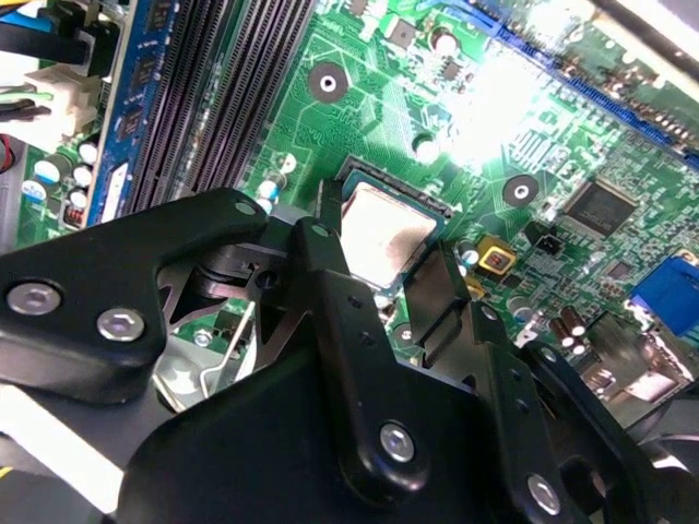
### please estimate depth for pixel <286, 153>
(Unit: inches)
It's roughly 5.7 in from the lens.

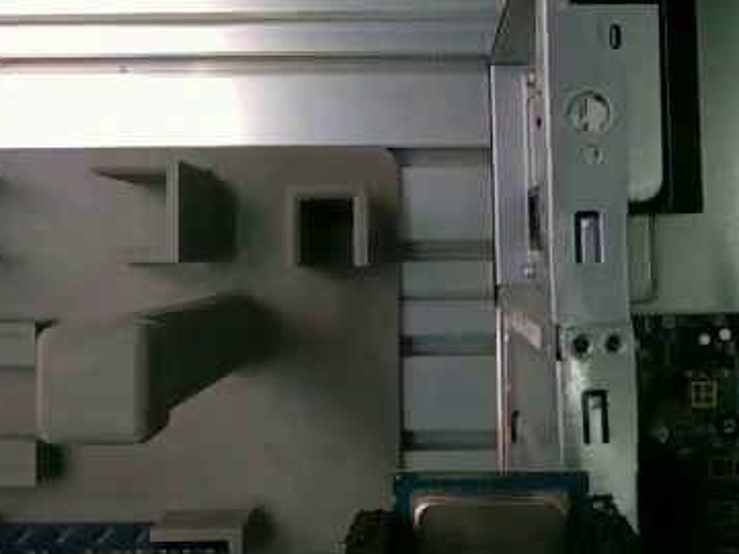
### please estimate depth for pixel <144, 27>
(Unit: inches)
It's roughly 13.8 in from the lens.

